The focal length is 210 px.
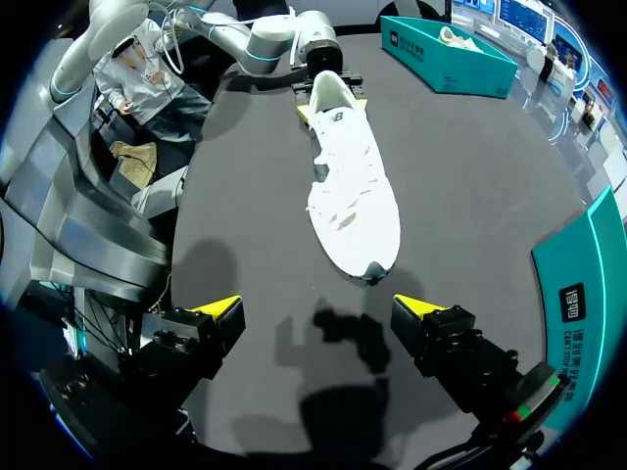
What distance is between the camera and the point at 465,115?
32.9 centimetres

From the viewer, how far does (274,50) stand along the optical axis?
1.182 ft

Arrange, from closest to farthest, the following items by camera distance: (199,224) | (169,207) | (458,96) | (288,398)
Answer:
(288,398), (199,224), (458,96), (169,207)

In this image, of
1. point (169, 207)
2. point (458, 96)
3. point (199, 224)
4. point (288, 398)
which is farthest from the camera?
point (169, 207)

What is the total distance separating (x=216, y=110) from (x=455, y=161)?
62.5 centimetres

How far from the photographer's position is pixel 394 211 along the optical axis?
0.210 metres

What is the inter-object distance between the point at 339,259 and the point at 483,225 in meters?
0.226

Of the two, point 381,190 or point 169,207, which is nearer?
point 381,190

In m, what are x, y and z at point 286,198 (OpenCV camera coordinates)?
(-0.048, -0.042, 0.313)

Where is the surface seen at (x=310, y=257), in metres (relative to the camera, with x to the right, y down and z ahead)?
(-0.010, 0.041, 0.269)

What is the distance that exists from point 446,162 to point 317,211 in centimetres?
23.8

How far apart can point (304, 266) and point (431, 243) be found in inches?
6.76

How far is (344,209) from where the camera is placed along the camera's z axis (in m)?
0.215

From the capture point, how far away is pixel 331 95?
0.266 m

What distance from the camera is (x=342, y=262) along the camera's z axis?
8.50 inches

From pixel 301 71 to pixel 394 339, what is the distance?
0.680 metres

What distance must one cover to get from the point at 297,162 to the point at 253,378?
0.341 meters

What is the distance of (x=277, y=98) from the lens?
0.447 metres

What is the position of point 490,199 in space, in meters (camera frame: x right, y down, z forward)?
(0.279, -0.043, 0.249)

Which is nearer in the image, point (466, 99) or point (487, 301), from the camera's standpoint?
point (487, 301)

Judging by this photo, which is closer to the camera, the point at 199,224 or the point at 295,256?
the point at 295,256

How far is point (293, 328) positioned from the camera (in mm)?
235

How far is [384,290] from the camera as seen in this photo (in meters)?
0.234
